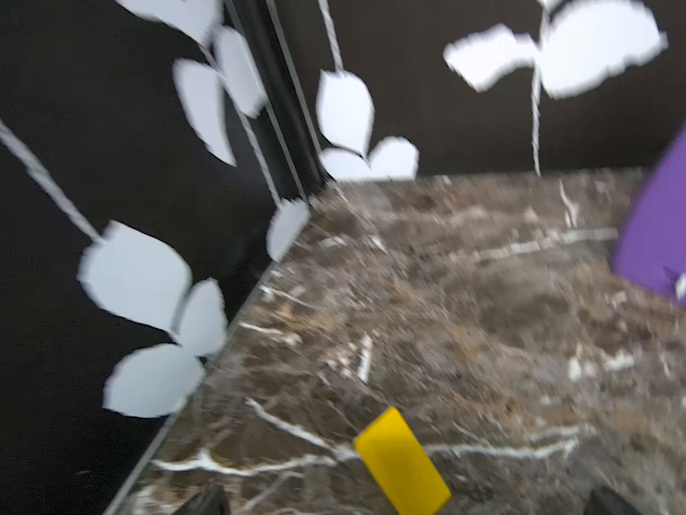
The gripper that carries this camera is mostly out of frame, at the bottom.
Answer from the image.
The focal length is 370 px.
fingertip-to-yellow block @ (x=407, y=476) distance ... 0.12 m.
